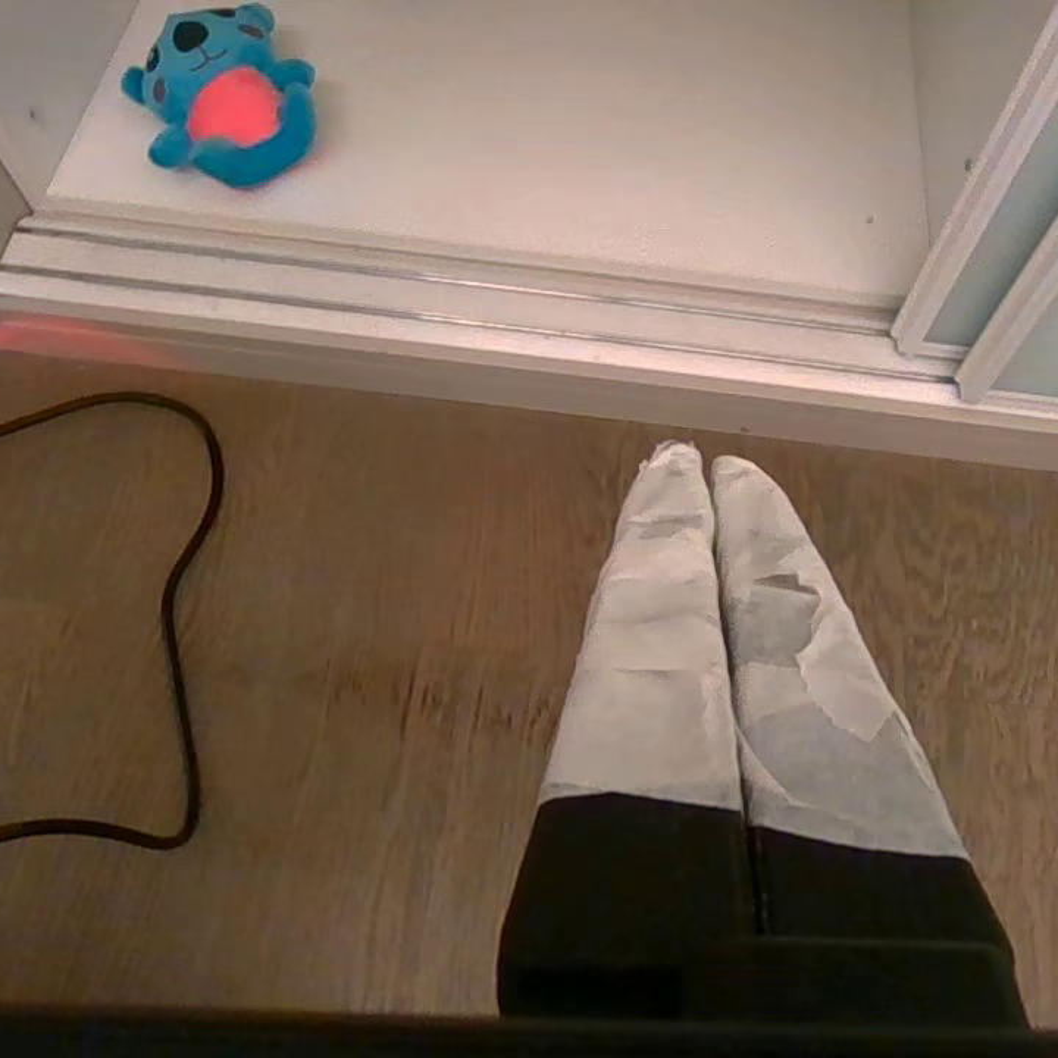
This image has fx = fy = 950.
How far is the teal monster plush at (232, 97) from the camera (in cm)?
81.5
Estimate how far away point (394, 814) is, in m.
0.68
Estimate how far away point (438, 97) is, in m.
0.87
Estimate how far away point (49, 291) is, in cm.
76.3
